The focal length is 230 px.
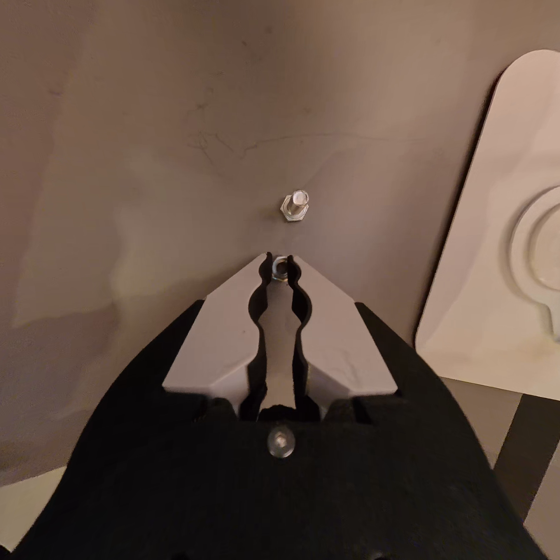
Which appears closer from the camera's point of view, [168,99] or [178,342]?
[178,342]

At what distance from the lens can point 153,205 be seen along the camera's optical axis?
0.513 ft

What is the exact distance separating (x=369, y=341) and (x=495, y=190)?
0.17 meters

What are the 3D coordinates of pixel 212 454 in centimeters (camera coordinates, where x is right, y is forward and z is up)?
(-1.4, 4.7, -3.5)

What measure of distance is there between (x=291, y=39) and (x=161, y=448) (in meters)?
0.21

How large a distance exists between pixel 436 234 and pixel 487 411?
15.1 cm

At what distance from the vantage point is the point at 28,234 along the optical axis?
15.5 cm

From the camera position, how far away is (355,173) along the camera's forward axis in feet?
0.52

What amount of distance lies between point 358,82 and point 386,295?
0.14 m

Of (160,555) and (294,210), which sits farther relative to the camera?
(294,210)

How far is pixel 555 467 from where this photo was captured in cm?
20.0

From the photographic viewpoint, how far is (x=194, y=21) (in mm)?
142

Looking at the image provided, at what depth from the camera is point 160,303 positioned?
16.6 centimetres

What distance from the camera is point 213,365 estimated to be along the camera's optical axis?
7.0 cm

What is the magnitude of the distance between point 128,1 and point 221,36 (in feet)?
0.18

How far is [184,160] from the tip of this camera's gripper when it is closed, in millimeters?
89

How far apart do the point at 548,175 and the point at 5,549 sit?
1.610 feet

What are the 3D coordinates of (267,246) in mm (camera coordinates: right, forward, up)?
(-9, 164, 24)

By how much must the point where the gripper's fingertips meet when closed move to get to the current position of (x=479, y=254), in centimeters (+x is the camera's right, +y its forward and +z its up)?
(14.1, 1.5, 0.4)

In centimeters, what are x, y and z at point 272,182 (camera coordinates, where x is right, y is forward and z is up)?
(-0.5, 15.8, 6.6)

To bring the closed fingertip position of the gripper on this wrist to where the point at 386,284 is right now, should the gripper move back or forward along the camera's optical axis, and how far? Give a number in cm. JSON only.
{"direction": "forward", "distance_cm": 1.9}

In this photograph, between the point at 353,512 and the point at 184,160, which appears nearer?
the point at 353,512

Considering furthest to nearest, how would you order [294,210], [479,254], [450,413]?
[479,254]
[294,210]
[450,413]

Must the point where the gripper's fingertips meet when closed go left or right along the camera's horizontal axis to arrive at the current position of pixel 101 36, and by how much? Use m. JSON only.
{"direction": "left", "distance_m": 0.108}

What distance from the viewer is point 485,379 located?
0.18 meters

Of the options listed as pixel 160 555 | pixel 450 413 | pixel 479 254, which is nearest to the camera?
pixel 160 555

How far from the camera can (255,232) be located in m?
0.16
